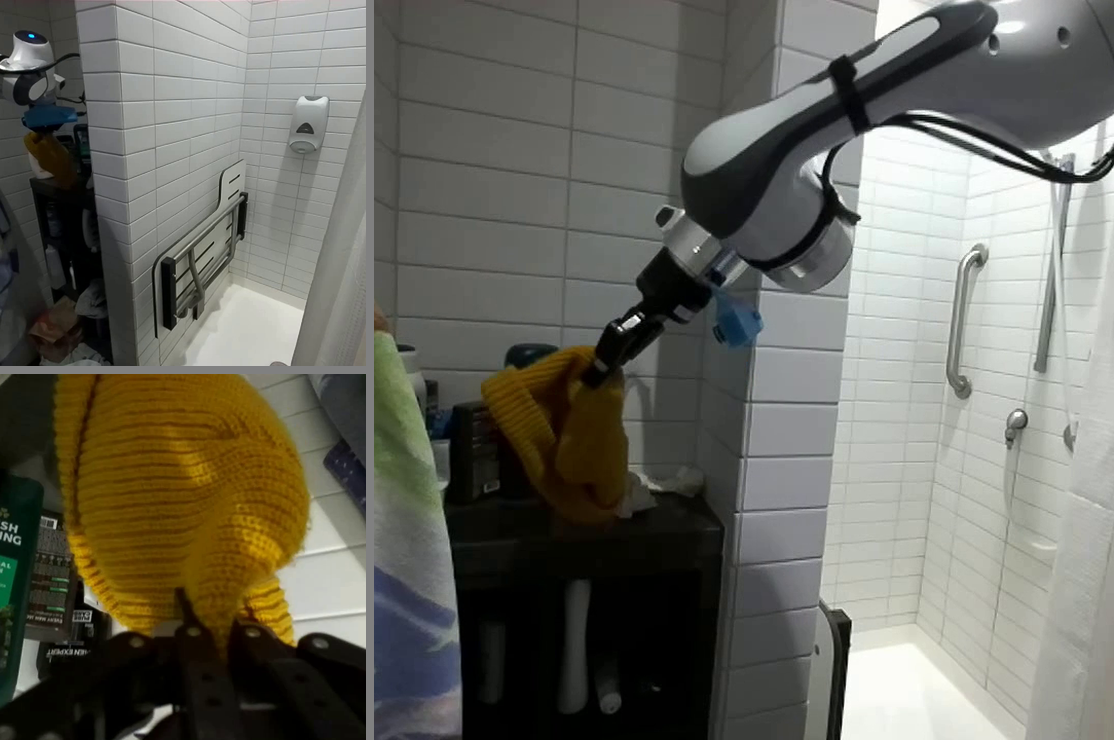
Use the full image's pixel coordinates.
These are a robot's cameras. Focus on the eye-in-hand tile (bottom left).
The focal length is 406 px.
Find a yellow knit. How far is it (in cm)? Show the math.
Position in the image: (171, 491)
Edges: (64, 513), (309, 513)
Apparent span = 309 - 64 = 245 px
True span ~ 9.7 cm
Distance from the camera = focal length * true span / apparent span = 406 * 9.7 / 245 = 16.1 cm
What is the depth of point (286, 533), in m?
0.15
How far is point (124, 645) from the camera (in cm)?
11.8
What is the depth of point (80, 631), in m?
0.44
